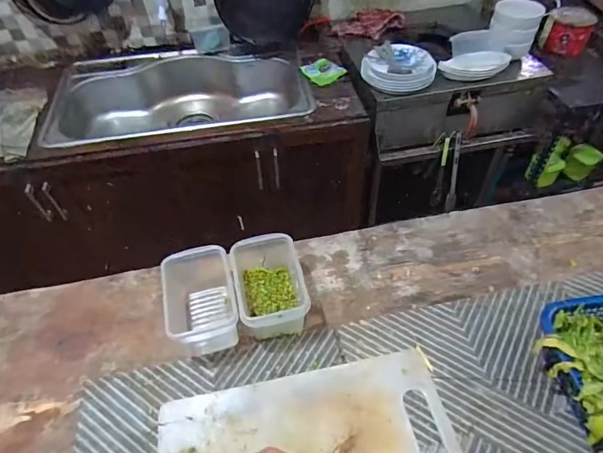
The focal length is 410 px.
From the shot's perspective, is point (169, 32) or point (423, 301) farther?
point (169, 32)

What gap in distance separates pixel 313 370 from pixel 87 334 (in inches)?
14.82

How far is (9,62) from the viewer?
151.9 centimetres

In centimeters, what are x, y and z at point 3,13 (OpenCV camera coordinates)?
(-101.2, -72.3, 139.5)

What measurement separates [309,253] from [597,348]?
47.2 cm

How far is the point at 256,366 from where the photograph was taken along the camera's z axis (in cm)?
63.9

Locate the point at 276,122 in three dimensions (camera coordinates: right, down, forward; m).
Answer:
(-0.080, -0.334, 1.320)

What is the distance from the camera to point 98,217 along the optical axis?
1.325 metres

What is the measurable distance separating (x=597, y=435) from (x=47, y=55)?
1.881 m

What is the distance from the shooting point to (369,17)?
5.057ft

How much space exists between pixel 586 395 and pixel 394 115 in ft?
3.363

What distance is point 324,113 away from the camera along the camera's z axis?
127.8 cm

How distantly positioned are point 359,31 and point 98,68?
3.212 ft

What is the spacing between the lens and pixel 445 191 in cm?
140.3

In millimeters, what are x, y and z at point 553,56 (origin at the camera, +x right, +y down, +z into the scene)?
(894, -603, 1458)

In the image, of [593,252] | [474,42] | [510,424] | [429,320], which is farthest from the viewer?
[474,42]

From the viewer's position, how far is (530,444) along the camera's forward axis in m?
0.550

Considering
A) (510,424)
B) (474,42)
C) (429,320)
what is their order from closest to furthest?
(510,424) → (429,320) → (474,42)

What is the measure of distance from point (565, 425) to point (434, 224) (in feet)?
1.275

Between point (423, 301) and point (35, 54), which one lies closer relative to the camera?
point (423, 301)

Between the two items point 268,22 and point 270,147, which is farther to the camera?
point 268,22

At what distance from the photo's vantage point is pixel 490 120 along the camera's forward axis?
1336 millimetres

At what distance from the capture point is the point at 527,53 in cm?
136.2
